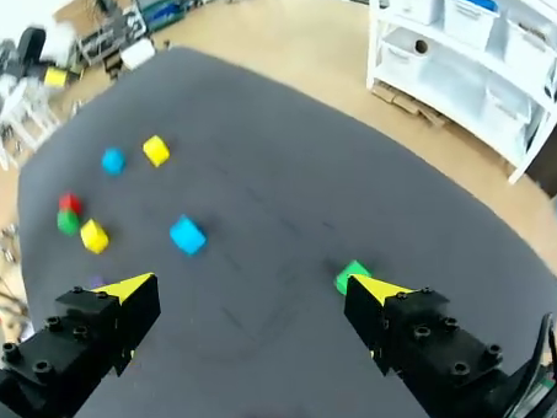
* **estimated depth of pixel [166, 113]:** 482mm
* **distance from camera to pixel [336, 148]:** 382mm
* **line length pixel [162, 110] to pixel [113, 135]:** 129mm
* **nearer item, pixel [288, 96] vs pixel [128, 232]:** Pixel [128, 232]
